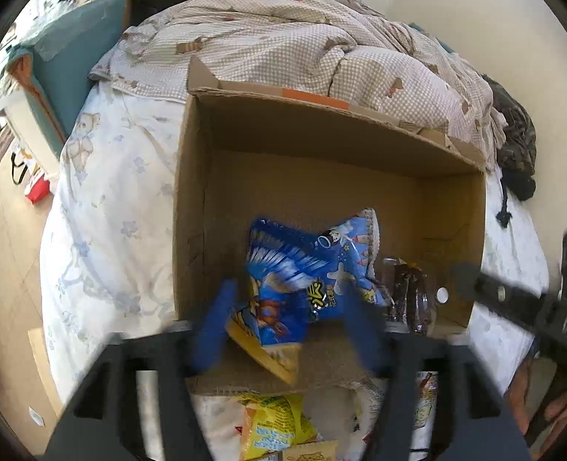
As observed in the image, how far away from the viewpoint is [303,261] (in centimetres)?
16.4

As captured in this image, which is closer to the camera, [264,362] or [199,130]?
[199,130]

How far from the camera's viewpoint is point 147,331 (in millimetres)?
178

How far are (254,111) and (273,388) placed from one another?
7.06 inches

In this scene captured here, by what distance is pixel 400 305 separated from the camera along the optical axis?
0.194 metres

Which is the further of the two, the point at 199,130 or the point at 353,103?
the point at 353,103

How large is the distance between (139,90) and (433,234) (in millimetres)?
533

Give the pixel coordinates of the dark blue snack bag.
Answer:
(277, 280)

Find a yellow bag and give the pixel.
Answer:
[274,427]

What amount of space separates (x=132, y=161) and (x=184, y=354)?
0.292 meters

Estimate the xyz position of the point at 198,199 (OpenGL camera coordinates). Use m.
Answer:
(-0.064, 0.023, -0.161)

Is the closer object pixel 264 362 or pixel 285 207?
pixel 264 362

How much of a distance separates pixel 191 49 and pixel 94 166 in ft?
1.011

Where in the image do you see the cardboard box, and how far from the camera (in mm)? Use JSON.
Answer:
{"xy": [322, 173], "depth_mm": 227}

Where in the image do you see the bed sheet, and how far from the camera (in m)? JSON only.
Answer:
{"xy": [111, 195], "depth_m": 0.227}

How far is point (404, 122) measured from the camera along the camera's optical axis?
0.990ft

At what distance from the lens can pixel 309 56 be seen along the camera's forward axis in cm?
33.2

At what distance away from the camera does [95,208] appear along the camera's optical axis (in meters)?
0.214

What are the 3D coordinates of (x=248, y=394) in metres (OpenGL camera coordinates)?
(-0.023, -0.108, -0.120)

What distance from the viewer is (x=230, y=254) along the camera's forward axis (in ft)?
0.689

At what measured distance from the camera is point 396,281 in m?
0.216

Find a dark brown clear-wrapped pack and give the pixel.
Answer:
[406,298]
